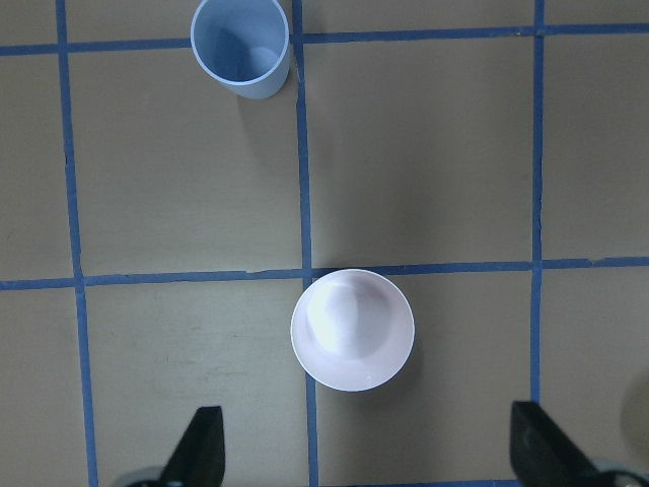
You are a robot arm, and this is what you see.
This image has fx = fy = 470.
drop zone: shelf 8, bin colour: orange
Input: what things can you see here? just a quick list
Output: cup, bowl, blue grid lines, gripper fingers
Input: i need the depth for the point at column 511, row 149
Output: 481 millimeters
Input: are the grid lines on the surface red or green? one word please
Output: blue
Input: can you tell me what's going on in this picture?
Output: a robot gripper's view looks down on a tan surface marked with a blue grid, with some round dishware sitting on it.
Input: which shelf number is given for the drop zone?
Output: the drop zone is shelf 8.
